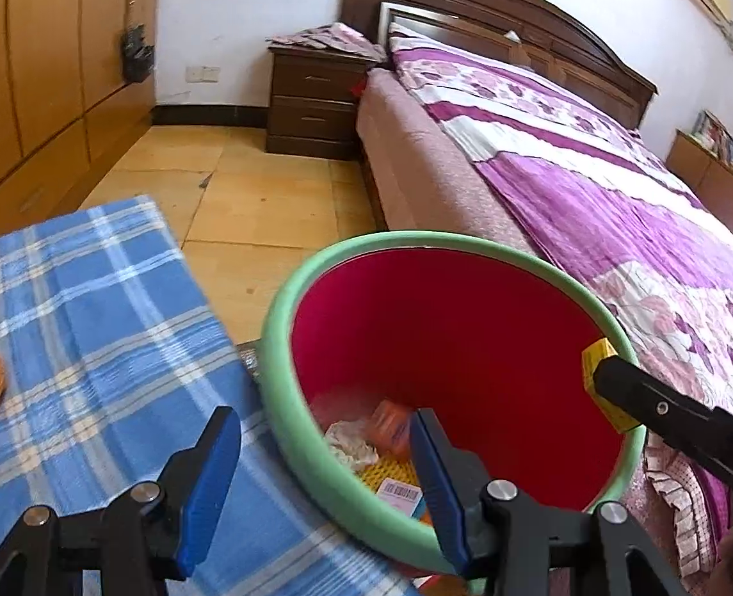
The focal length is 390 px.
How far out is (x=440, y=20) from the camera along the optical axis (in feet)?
5.10

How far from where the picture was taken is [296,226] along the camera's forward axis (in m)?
1.32

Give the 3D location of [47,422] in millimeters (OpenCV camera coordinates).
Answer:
(-166, 65, 149)

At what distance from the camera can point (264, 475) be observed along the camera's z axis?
16.7 cm

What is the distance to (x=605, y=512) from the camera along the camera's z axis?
64 millimetres

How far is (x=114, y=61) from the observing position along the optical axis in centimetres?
110.9

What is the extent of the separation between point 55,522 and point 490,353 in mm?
342

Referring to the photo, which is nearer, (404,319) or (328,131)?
(404,319)

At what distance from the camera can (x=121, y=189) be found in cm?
128.5

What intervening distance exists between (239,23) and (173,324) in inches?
76.72

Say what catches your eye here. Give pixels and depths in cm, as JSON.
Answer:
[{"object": "dark nightstand", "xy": [315, 100], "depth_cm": 155.8}, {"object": "tabletop", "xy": [91, 327], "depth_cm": 20.0}, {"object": "round plastic bin", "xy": [453, 339], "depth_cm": 35.6}, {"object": "purple flowered quilt", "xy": [621, 198], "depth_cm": 87.8}]

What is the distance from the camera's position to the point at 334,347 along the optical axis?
1.032 feet

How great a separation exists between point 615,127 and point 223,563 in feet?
7.83

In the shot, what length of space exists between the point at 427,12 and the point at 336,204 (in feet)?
3.67

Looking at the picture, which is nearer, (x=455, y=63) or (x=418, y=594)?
(x=418, y=594)

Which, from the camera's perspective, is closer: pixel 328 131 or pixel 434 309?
pixel 434 309

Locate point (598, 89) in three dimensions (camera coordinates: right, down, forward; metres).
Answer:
(1.432, -1.261, 1.833)

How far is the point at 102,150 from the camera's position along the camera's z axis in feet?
4.00
